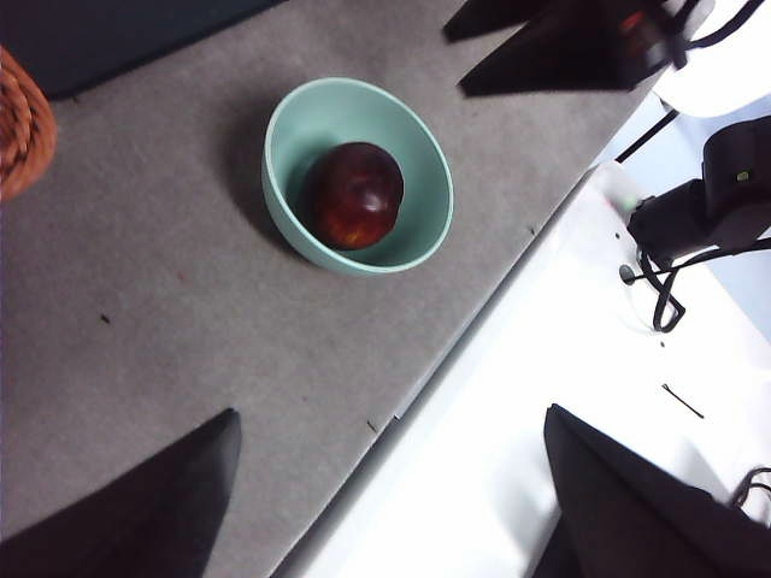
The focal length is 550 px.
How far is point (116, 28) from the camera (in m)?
0.32
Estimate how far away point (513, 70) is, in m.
0.27
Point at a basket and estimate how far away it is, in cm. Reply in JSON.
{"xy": [28, 125], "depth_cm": 22.4}
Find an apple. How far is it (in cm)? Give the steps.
Pixel: (352, 195)
Endpoints: (351, 142), (351, 248)
Span in pixels = 248 - 142 = 106 px
True span ≈ 6.2 cm
Depth = focal length · true span / span in pixels = 550 · 6.2 / 106 = 32.2 cm
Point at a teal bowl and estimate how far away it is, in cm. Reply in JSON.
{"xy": [328, 113], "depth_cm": 34.4}
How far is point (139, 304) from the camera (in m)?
0.29
